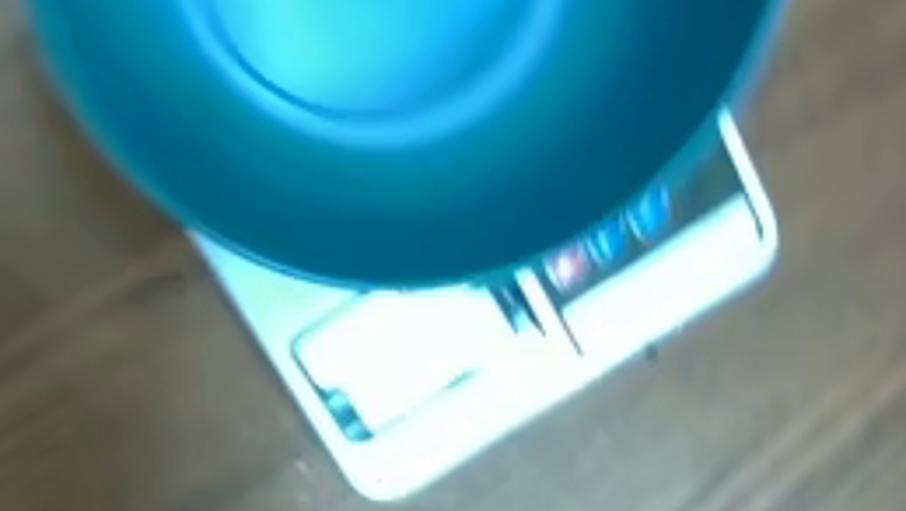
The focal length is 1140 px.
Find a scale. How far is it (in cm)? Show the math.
Position in the image: (421, 369)
Endpoints: (283, 374), (775, 253)
Apparent span = sqrt((775 - 283)^2 + (374 - 253)^2) = 507 px
Physical span: about 15.9 cm
Distance from the camera = focal length * physical span / apparent span = 1140 * 15.9 / 507 = 35.8 cm
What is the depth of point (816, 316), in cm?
37.5
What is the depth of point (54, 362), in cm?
35.0
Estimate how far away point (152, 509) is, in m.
0.362
